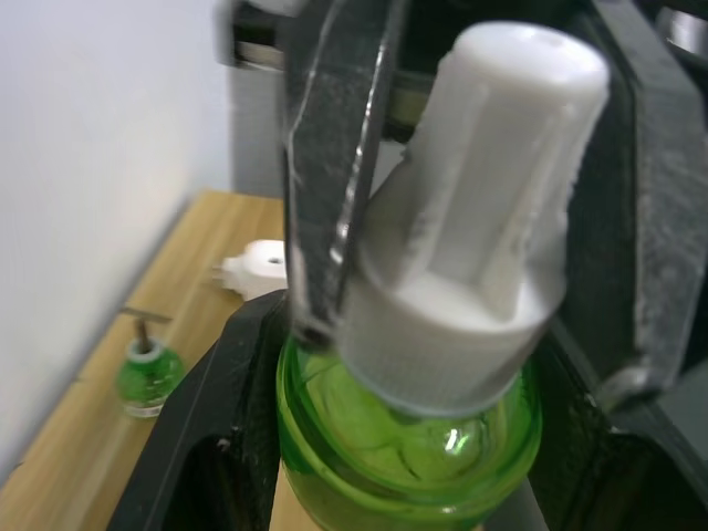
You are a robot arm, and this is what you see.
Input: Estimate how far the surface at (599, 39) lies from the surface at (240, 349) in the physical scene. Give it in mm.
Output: 71 mm.
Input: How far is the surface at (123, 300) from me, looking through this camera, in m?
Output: 0.362 m.
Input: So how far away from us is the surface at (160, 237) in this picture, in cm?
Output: 42.3 cm.
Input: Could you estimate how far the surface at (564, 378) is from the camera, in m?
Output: 0.063 m.
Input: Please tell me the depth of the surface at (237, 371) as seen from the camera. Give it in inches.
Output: 2.5 in.
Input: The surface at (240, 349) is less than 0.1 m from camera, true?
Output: Yes.
